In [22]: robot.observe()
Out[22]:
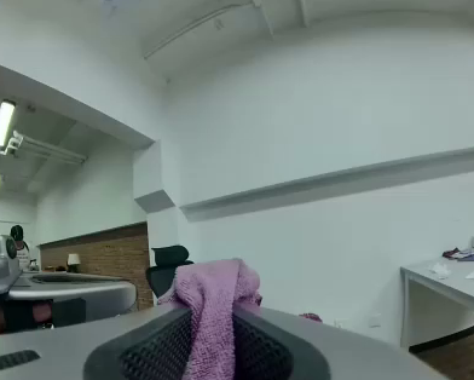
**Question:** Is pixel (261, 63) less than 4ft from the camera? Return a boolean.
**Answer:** false

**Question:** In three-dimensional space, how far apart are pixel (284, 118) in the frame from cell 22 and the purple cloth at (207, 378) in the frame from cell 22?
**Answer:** 5.2ft

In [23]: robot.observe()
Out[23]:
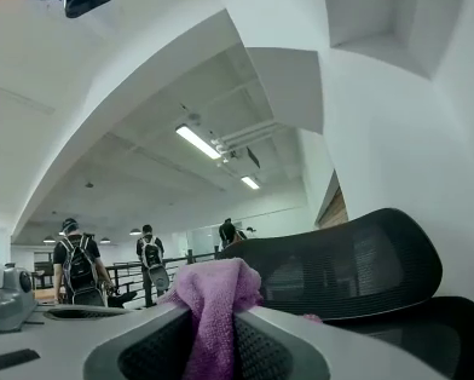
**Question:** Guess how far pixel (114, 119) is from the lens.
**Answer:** 3.9ft

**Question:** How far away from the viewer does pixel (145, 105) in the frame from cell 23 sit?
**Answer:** 8.1ft

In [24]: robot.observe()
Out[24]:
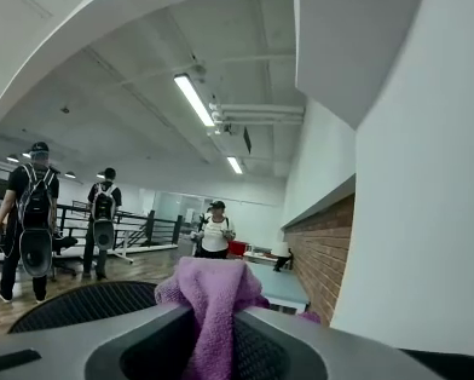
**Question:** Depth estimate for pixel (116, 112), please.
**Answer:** 10.9ft

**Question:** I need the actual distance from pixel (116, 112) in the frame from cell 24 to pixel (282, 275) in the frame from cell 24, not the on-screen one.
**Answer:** 14.1ft

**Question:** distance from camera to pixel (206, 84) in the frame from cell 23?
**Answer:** 7.8ft

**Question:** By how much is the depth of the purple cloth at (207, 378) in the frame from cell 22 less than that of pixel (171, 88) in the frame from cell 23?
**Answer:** 7.4ft

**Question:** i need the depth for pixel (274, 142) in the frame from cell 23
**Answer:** 11.9ft

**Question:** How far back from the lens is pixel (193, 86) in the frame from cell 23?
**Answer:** 7.8ft

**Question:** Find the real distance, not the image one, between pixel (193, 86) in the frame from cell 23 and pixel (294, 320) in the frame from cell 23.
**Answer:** 9.2ft

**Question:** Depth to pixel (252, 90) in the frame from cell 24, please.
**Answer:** 8.7ft

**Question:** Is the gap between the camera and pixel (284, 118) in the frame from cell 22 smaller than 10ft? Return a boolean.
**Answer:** true

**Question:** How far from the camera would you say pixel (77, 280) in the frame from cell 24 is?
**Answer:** 6.2ft

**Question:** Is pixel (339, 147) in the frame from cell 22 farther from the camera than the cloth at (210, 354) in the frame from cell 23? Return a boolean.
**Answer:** true

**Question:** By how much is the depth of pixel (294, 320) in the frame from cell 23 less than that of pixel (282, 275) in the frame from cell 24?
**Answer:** 6.3ft

